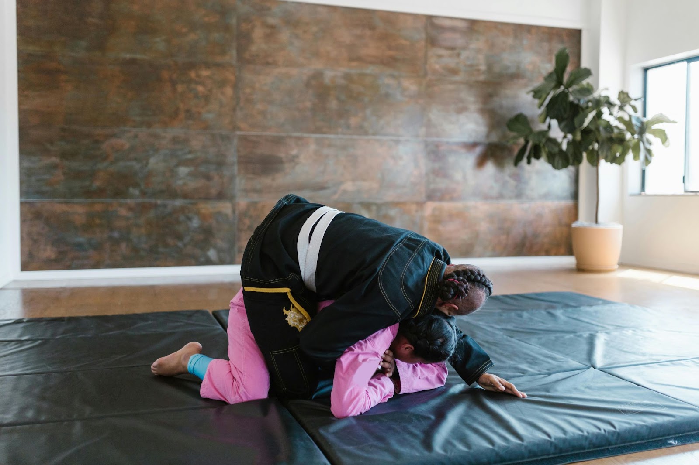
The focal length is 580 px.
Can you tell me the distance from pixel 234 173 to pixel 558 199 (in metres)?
3.67

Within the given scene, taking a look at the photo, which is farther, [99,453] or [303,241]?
[303,241]

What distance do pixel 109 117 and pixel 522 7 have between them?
4491mm

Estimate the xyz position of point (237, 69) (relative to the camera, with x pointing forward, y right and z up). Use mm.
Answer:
(5582, -1079, 1575)

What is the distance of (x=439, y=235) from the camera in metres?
6.28

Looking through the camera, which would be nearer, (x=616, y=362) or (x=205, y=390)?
(x=205, y=390)

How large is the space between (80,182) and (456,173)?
3748 mm

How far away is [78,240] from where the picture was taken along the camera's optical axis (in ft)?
17.3

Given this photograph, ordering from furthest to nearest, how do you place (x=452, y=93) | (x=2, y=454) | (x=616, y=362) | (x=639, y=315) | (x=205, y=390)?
(x=452, y=93)
(x=639, y=315)
(x=616, y=362)
(x=205, y=390)
(x=2, y=454)

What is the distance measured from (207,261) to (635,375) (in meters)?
4.12

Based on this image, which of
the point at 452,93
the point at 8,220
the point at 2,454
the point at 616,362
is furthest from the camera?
the point at 452,93

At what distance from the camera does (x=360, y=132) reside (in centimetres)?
595

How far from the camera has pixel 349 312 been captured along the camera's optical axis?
5.81ft

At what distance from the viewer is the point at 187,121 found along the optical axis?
5.47 metres

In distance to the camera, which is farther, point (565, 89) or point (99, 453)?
point (565, 89)

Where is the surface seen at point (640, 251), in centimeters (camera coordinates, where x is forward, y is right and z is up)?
(644, 323, -21)

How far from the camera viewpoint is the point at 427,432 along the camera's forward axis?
1.81m

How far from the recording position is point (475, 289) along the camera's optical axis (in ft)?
5.96

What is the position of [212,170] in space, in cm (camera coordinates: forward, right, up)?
(556, -131, 59)

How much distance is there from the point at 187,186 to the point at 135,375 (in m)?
3.38

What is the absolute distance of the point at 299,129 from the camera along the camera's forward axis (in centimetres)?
577

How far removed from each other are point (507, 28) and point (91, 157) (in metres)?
4.51

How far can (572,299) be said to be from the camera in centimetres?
416
